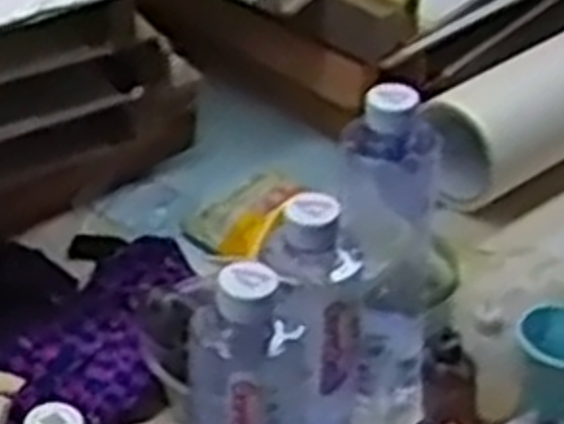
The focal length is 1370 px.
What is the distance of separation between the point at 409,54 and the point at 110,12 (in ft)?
1.239

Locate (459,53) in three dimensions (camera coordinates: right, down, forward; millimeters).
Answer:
(159, -142, 1270)

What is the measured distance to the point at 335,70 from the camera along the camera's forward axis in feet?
3.936

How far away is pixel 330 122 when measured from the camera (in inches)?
49.40

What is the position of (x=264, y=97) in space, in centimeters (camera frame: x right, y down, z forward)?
(-1.7, -10.5, 127.3)

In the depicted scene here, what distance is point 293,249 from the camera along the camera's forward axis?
2.536 feet

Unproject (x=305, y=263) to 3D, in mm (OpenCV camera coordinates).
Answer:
(13, 29, 775)

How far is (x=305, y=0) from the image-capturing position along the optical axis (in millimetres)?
1205

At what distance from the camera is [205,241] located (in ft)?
3.725

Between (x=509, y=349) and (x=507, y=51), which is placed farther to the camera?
(x=507, y=51)

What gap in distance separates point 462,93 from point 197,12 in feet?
0.797

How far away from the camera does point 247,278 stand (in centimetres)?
72.2

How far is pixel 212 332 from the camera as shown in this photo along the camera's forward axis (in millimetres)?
716

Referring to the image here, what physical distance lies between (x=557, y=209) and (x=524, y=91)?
0.447 ft

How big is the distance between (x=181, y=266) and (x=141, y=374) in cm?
15.0

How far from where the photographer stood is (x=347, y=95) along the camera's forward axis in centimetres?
121.0

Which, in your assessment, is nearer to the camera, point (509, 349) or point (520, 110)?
point (509, 349)

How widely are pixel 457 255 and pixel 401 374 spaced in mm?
176

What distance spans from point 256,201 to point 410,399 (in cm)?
23.3

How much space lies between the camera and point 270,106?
4.206 feet
